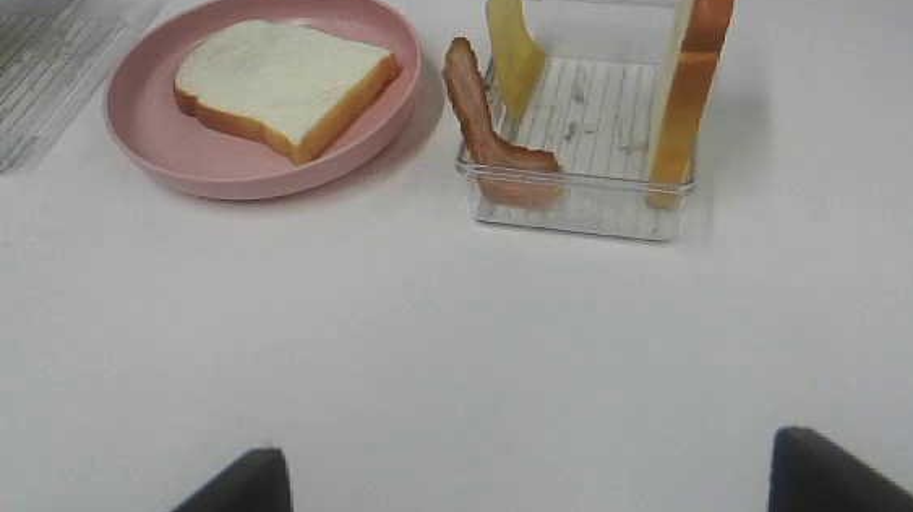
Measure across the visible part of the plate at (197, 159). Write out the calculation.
Physical span ≈ 19.9 cm
Edges: (107, 93), (415, 93)
Span in pixels = 415 - 107 = 308 px
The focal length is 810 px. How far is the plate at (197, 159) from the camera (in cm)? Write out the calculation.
Depth = focal length * physical span / span in pixels = 810 * 19.9 / 308 = 52.3 cm
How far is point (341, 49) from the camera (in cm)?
55.6
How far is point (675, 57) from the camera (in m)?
0.428
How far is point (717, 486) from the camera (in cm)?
37.2
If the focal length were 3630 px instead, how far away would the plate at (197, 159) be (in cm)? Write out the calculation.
Depth = focal length * physical span / span in pixels = 3630 * 19.9 / 308 = 234.5 cm
